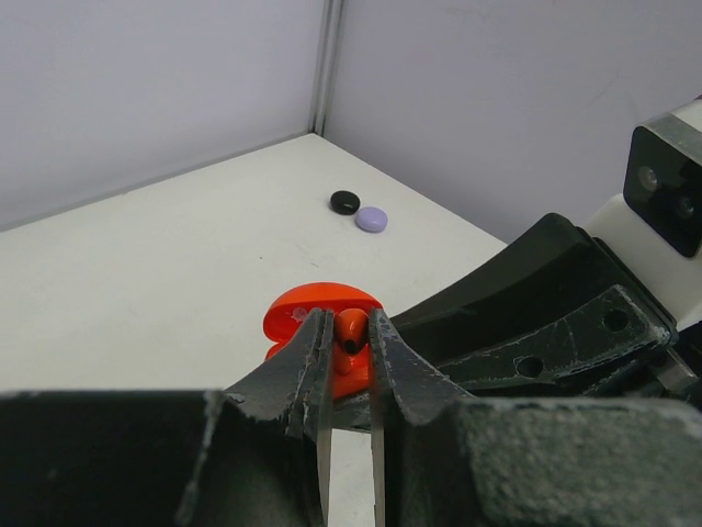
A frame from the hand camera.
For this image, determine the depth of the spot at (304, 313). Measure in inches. 6.5 inches.
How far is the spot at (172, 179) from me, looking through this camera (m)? 0.673 meters.
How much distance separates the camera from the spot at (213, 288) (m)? 0.522 meters.
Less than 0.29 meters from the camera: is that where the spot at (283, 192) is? No.
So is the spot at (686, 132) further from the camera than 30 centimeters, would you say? No.
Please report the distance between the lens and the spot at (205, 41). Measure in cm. 62.8 centimeters.
